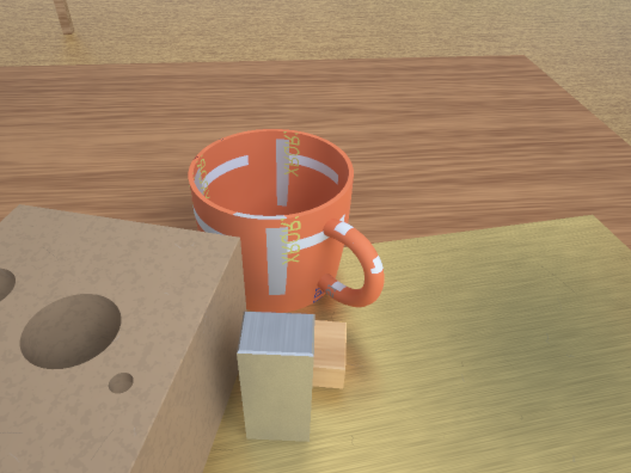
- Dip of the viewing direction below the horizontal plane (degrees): 40
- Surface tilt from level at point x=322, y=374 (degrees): 90
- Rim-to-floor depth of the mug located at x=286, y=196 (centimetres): 7.2
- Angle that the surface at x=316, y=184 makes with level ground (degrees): 88
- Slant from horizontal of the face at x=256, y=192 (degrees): 86
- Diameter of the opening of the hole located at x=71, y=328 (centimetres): 3.5
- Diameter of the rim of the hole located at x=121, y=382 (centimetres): 0.8
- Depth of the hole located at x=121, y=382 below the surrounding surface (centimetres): 0.5
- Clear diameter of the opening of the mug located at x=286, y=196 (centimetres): 8.5
